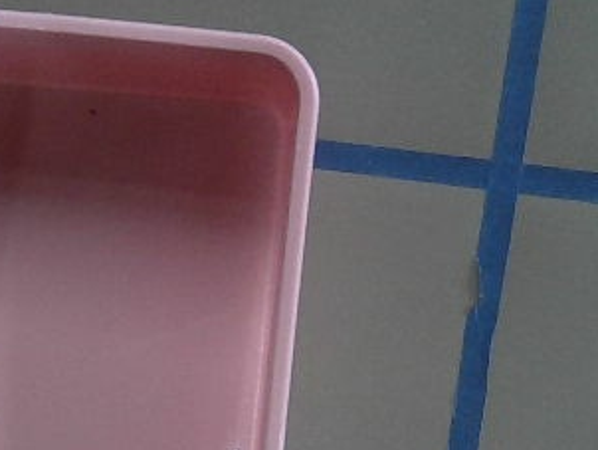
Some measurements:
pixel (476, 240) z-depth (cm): 32.0
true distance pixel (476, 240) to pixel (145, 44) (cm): 14.4
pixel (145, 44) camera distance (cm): 22.8
